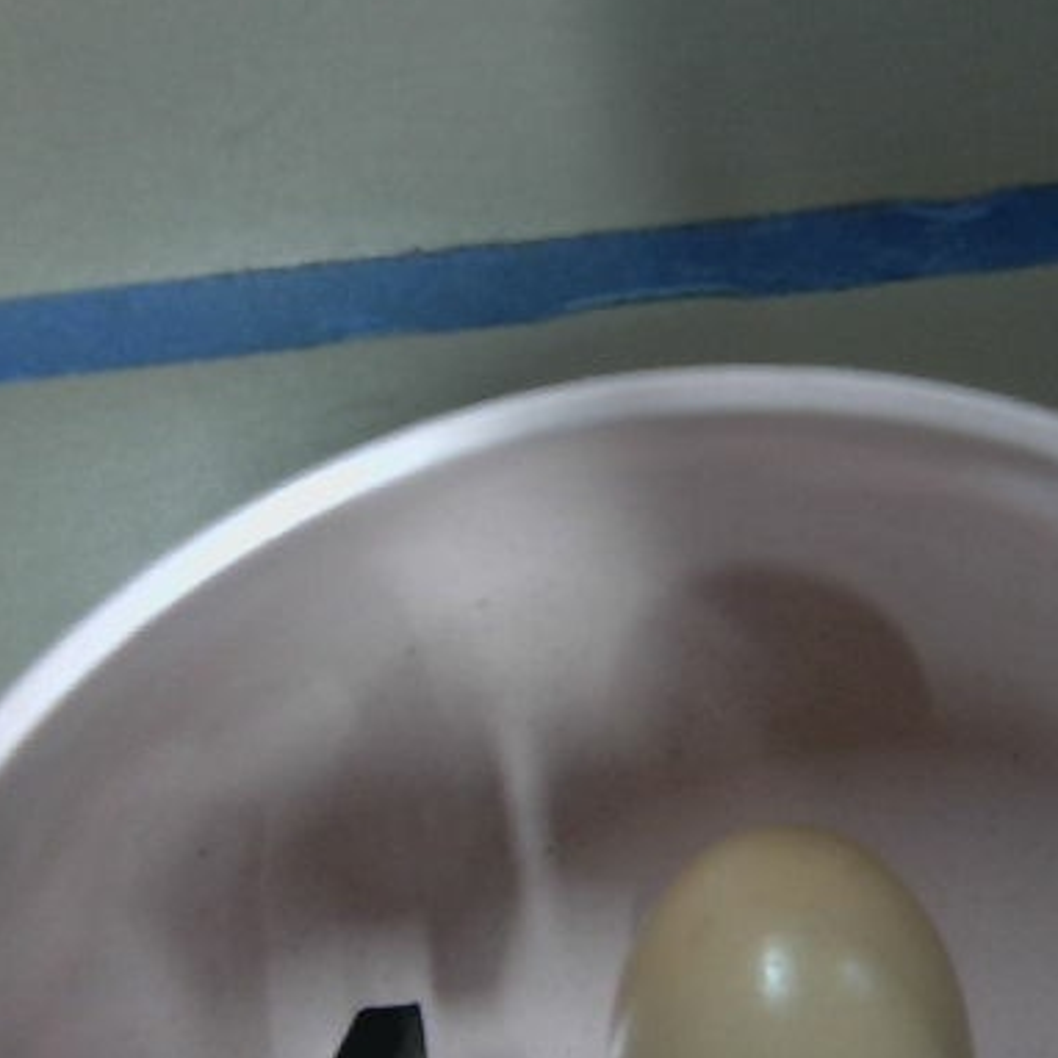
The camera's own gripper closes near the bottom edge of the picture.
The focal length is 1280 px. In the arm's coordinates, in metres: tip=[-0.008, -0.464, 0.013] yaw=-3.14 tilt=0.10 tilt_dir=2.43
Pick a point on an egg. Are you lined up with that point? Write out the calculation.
Egg: at (793, 1031)
Where the gripper would land: (788, 1040)
Gap right in the image ~ -0.001 m
Gap up in the image ~ 0.009 m
Image right, in the arm's axes = (cos(yaw), sin(yaw)) = (cos(-3.14), sin(-3.14)) = (-1.000, -0.002)
Image up, in the arm's axes = (-sin(yaw), cos(yaw)) = (0.002, -1.000)
Move = gap right * image right + gap up * image up = -0.001 * (-1.000, -0.002) + 0.009 * (0.002, -1.000) = (0.001, -0.009) m
New position = tip + move = (-0.008, -0.464) + (0.001, -0.009) = (-0.007, -0.473) m
Distance to move = sqrt(0.001**2 + (-0.009)**2) = 0.009 m
Lined up (within 0.02 m)? 0.009 < 0.02, so yes
